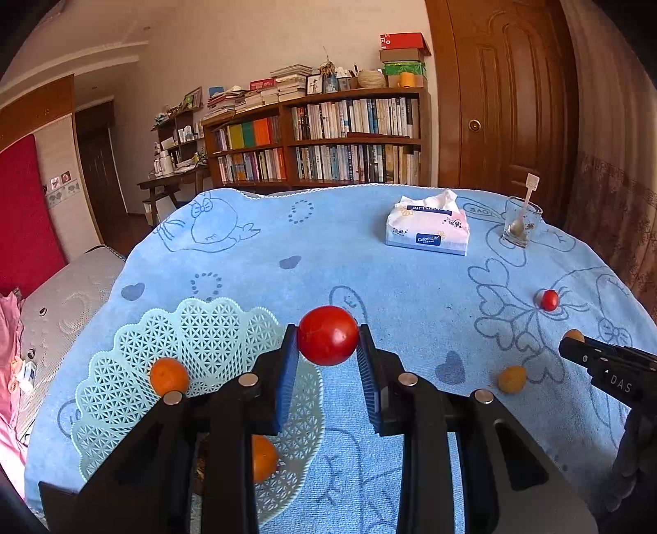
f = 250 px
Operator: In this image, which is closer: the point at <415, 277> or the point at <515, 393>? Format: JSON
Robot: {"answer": "point at <515, 393>"}
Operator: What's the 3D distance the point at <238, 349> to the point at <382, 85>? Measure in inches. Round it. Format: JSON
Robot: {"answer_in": 52}
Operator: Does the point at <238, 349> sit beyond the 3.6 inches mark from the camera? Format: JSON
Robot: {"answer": true}
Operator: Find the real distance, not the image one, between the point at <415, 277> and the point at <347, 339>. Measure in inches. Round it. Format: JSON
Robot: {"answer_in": 9}
